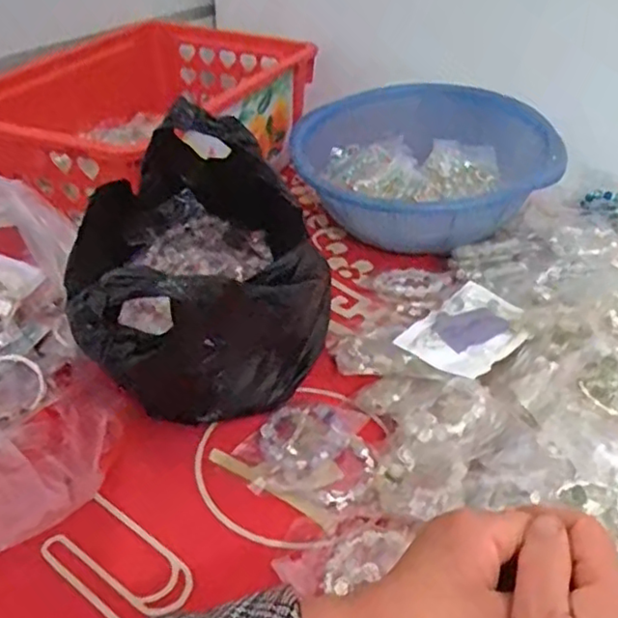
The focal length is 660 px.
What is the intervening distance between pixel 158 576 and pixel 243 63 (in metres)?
0.597

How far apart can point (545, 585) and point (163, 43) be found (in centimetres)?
77.0

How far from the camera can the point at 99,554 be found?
1.285 feet

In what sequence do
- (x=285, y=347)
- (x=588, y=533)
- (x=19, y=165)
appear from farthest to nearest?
(x=19, y=165) > (x=285, y=347) > (x=588, y=533)

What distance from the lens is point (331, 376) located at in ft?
1.696

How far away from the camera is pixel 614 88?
0.788 metres

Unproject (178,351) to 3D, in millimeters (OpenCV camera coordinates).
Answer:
(-81, 26, 406)

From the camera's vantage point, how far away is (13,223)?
0.508 metres

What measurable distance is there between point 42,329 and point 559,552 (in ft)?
1.308

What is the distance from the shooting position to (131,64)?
79.9 cm

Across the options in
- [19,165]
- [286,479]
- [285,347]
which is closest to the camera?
[286,479]

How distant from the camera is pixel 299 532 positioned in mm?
401

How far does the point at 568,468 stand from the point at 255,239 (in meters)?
0.297

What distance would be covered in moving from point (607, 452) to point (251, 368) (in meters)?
0.234

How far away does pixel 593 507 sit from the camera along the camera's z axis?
37.4 centimetres

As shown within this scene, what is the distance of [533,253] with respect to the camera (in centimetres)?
60.7

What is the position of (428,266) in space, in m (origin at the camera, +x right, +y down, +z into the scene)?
(0.120, -0.043, 0.662)

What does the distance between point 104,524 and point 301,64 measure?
0.546 metres

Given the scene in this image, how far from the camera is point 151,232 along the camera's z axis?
21.27 inches

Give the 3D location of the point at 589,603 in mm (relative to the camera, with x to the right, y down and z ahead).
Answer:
(118, 124, 276)

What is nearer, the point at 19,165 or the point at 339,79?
the point at 19,165

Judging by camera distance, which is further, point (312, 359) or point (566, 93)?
point (566, 93)
